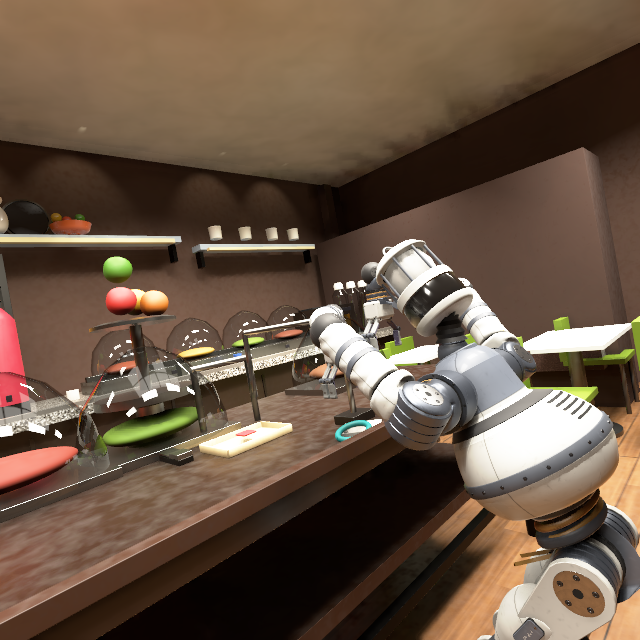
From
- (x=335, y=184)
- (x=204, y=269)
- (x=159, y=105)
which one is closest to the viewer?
(x=159, y=105)

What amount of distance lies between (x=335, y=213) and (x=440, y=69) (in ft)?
8.90

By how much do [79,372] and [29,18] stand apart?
2.62m

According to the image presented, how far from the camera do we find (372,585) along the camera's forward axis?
1245 millimetres

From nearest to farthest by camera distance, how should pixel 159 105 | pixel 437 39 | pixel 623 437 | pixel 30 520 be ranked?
1. pixel 30 520
2. pixel 623 437
3. pixel 437 39
4. pixel 159 105

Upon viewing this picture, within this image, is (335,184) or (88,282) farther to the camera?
(335,184)

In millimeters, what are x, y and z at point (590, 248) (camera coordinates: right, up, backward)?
(2284, 604, -3540)

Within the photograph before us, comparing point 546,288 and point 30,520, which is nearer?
point 30,520

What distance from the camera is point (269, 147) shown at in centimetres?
464.8

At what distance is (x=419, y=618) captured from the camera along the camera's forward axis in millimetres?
1587

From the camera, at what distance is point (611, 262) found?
3.71m

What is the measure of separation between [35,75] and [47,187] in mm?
1143

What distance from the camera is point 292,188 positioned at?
19.231 feet

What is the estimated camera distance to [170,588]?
72.8cm

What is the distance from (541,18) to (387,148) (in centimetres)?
225.4

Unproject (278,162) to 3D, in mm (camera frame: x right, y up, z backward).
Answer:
(-507, 1923, -5120)

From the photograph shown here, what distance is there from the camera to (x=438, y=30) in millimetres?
3140

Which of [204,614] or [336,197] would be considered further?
[336,197]

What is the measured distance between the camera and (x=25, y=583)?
731mm

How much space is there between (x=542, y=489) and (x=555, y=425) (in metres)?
0.11

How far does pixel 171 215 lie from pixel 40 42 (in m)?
2.06

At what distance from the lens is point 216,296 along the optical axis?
4812mm

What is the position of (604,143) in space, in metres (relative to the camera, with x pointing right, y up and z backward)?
(2.790, 1.731, -4.111)
